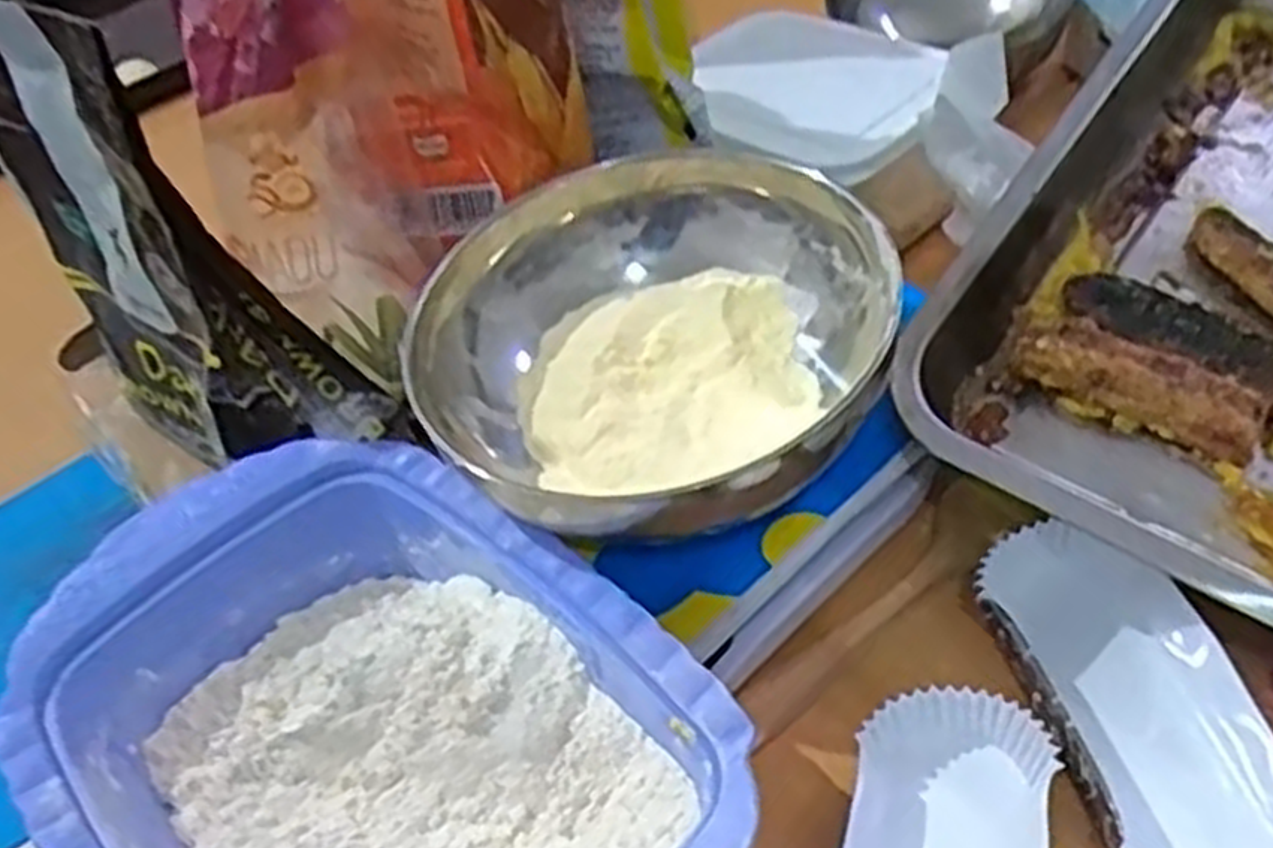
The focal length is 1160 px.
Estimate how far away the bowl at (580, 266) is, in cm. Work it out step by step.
Edge pixels: (402, 336), (897, 336)
Actual span ≈ 17.9 cm
Span in the image = 897 - 402 = 495 px
Depth = focal length * actual span / span in the image = 1160 * 17.9 / 495 = 41.9 cm
